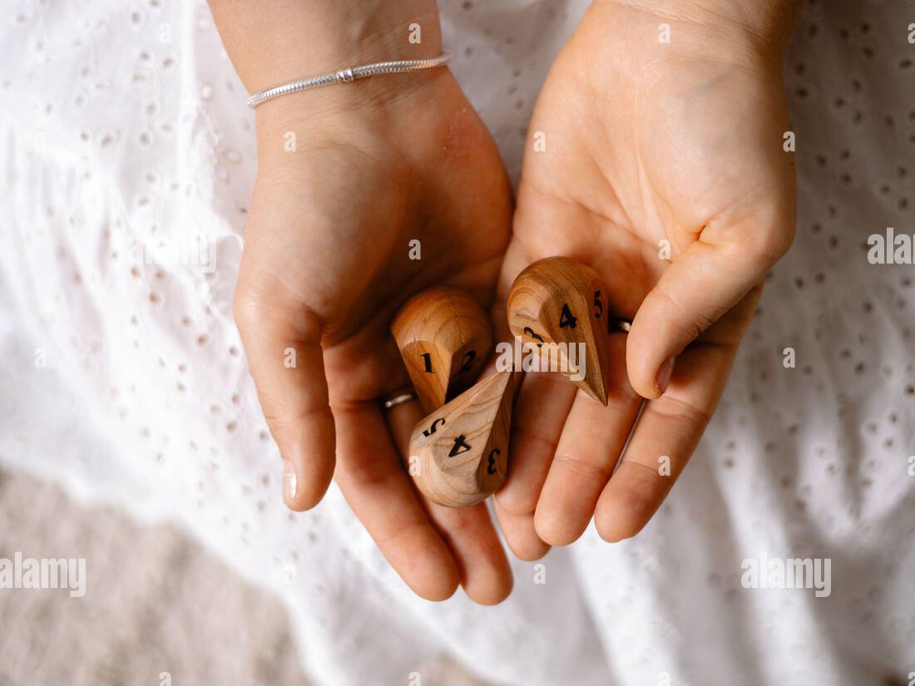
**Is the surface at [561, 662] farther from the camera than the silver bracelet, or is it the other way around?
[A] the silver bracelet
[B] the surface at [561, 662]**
B

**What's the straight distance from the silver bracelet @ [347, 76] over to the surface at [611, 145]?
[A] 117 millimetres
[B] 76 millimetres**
B

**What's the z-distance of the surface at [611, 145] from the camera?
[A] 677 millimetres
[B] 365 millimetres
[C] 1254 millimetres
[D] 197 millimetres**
B

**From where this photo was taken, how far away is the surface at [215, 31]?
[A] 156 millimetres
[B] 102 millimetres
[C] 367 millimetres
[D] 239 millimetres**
C

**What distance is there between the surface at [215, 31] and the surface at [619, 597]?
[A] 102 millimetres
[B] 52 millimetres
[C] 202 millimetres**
C

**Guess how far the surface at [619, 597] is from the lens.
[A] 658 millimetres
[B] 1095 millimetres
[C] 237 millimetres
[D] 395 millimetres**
D

